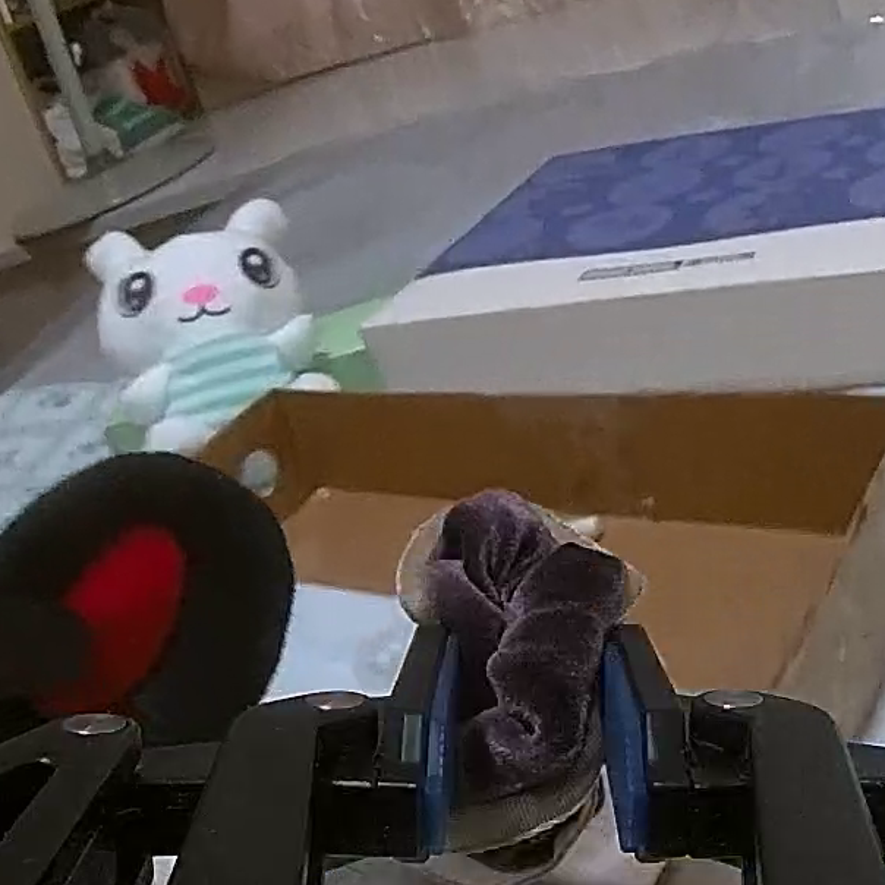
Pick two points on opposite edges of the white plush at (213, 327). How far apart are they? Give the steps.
True span ≈ 12.1 cm
Opposite edges: (105, 353), (304, 307)
Span in pixels = √((304 - 105)² + (353 - 307)²) = 204 px
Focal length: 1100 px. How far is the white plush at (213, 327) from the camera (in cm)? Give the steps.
Depth = focal length · true span / span in pixels = 1100 · 12.1 / 204 = 65.2 cm
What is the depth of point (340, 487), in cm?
56.9
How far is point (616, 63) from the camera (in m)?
1.419
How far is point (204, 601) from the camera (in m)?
0.229
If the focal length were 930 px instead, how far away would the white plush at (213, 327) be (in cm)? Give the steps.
Depth = focal length · true span / span in pixels = 930 · 12.1 / 204 = 55.2 cm
